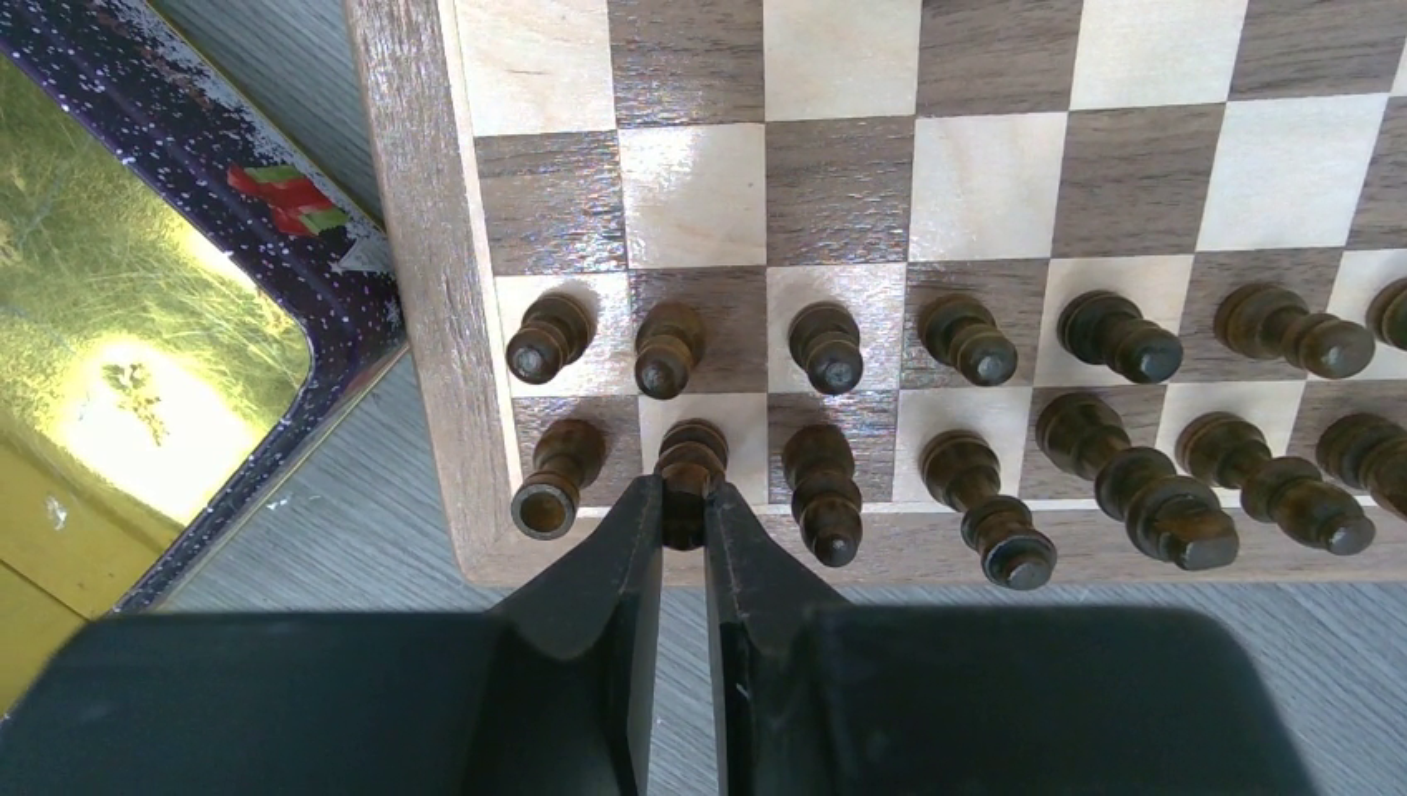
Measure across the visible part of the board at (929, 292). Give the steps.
Physical size ≈ 21.4 cm
Endpoints: (402, 292), (1374, 292)
Size in the image = 1374 - 402 = 972 px
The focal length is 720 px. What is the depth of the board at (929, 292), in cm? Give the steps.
Depth = focal length · physical size / size in the image = 720 · 21.4 / 972 = 15.9 cm
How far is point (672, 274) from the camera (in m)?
0.16
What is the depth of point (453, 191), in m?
0.15
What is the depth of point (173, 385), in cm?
19.7
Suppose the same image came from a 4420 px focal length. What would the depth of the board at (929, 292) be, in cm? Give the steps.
Depth = focal length · physical size / size in the image = 4420 · 21.4 / 972 = 97.3 cm
